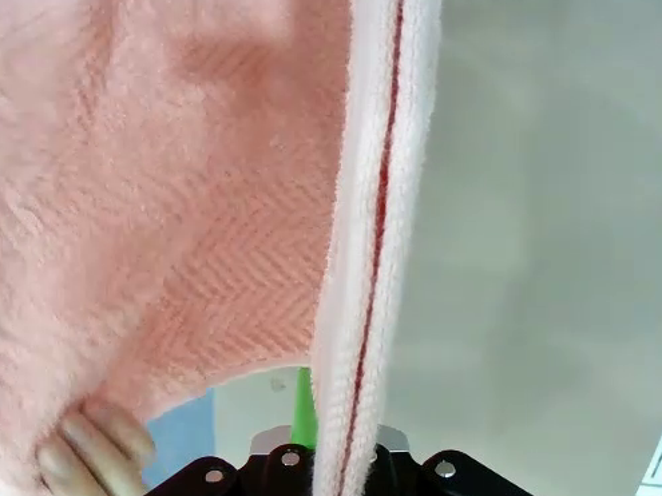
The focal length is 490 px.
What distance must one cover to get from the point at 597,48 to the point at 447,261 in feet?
0.94

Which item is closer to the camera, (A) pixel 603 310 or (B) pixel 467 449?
(A) pixel 603 310

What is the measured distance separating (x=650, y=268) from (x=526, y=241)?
14.5 cm

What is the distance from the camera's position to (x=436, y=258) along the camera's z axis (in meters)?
0.52

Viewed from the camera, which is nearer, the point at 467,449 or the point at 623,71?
the point at 623,71

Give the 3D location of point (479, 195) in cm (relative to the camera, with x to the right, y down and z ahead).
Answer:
(15.6, -5.6, 49.4)

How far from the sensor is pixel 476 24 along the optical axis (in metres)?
0.46

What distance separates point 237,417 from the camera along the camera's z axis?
657 mm

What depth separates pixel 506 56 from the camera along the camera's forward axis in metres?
0.46

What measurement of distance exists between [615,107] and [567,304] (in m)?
0.22

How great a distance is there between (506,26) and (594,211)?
21.5 centimetres

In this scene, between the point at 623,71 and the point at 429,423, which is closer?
the point at 623,71

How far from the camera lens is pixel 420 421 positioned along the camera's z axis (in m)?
0.56

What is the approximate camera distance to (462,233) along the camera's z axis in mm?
507

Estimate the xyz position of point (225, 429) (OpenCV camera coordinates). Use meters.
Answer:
(-0.156, 0.267, 0.670)

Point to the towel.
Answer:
[133,179]

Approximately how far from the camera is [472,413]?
1.766 ft

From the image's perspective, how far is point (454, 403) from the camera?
544 mm
